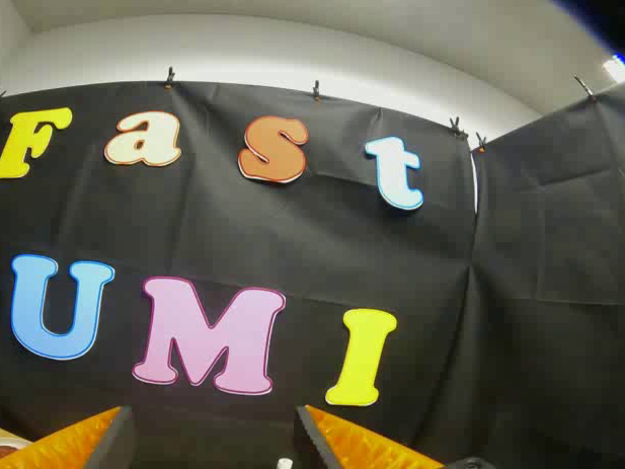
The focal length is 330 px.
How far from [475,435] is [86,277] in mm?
1264

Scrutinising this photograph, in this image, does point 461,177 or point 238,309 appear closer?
point 238,309

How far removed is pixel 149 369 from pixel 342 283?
1.781 feet

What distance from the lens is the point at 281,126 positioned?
937mm

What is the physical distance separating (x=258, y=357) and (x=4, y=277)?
2.530ft

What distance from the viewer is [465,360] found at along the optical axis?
2.761 feet

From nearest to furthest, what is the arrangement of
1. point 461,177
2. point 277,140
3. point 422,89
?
point 277,140 < point 461,177 < point 422,89

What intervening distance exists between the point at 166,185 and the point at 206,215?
147 mm

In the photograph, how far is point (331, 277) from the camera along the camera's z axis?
0.831 meters

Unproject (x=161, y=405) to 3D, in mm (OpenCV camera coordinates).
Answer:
(-348, 479, 645)

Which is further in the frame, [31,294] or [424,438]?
[424,438]

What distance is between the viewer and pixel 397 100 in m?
1.157

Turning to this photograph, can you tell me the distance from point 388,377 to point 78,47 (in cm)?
188.2

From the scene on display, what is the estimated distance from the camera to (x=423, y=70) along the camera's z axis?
127.9cm

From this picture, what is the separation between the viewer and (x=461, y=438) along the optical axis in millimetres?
764

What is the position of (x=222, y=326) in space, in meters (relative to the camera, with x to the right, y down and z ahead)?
(-0.208, 0.249, 0.733)

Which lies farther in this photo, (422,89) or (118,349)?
(422,89)

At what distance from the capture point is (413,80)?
123.3cm

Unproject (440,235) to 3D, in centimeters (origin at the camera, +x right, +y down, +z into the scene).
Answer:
(38.6, -0.8, 95.2)

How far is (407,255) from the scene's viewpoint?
904 millimetres

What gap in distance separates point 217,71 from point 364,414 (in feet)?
4.366

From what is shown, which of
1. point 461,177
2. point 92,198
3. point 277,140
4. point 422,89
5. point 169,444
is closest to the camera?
point 169,444

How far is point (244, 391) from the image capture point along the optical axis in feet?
2.304
